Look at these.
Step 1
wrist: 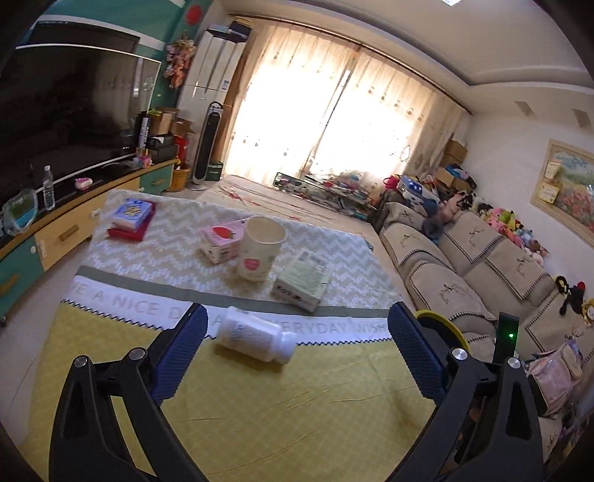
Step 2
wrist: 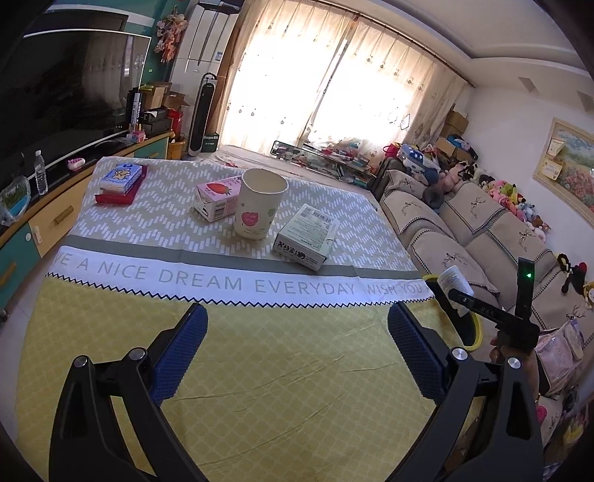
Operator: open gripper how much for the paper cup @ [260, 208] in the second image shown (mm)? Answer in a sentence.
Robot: I'd estimate 55mm.
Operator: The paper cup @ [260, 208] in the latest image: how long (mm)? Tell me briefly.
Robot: Approximately 104mm.
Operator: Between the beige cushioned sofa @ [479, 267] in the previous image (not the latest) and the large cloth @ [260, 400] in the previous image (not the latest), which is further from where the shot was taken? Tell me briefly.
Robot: the beige cushioned sofa
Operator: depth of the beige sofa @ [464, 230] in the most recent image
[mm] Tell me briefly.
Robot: 1669mm or so.
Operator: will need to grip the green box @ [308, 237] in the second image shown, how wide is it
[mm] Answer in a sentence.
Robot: My estimate is 72mm.
